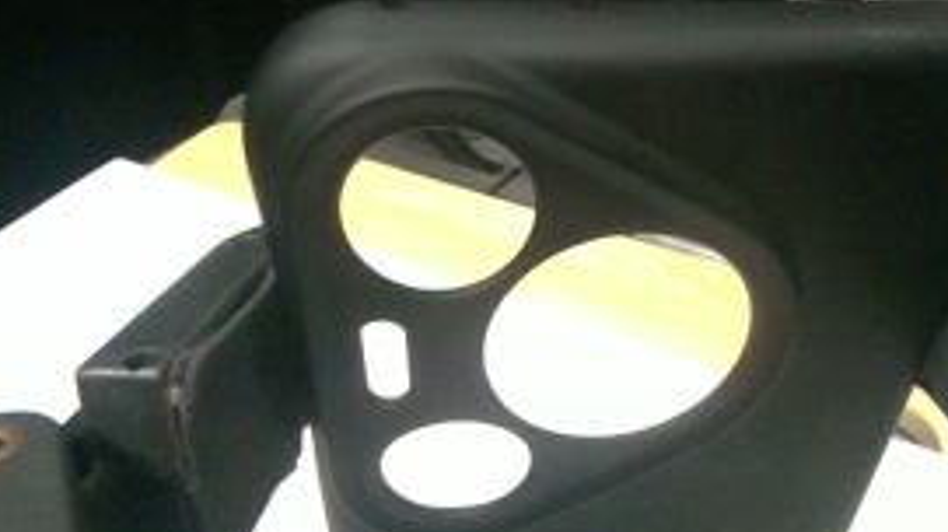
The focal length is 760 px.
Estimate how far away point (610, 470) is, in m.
0.09
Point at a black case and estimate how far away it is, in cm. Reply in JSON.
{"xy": [795, 134], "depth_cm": 7.2}
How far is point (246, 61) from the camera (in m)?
1.51
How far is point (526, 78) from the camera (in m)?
0.07
